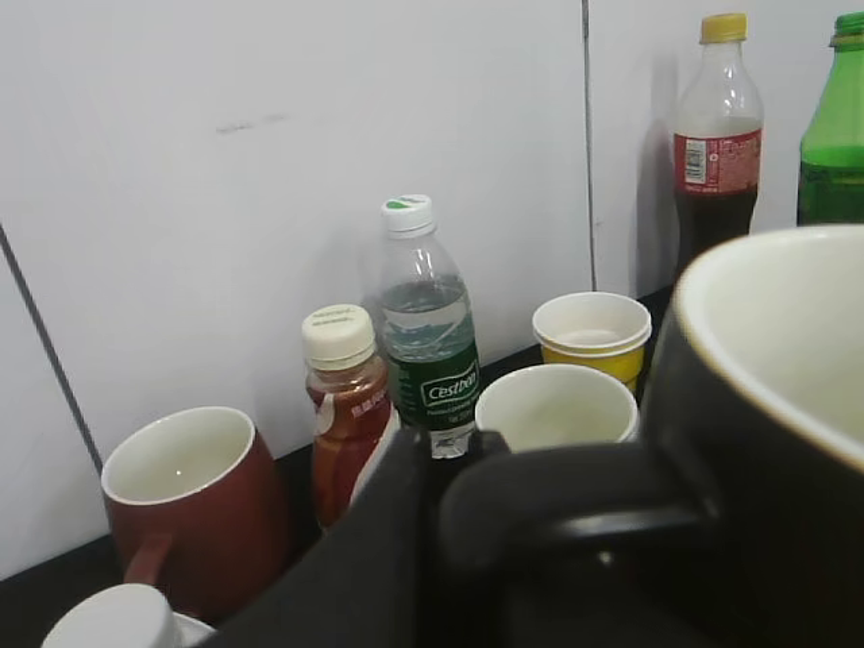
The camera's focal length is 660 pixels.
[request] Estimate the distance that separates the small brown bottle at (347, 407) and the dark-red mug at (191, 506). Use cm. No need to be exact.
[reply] 9 cm
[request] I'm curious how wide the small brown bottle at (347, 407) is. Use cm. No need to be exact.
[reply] 3 cm
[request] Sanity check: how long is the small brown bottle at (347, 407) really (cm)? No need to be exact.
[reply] 8 cm
